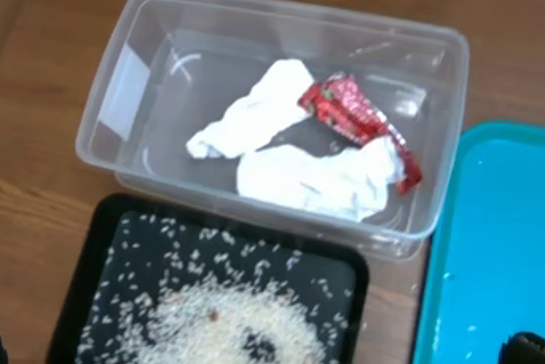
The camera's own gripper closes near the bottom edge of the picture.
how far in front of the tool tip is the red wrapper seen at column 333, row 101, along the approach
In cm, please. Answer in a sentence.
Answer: To be level with the red wrapper seen at column 333, row 101, the gripper must still advance 41.4 centimetres.
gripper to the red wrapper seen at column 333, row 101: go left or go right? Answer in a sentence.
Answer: To reach the red wrapper seen at column 333, row 101, the hand has to go right.
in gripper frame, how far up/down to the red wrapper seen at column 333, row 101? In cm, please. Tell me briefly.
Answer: Move the gripper 9.3 centimetres down.
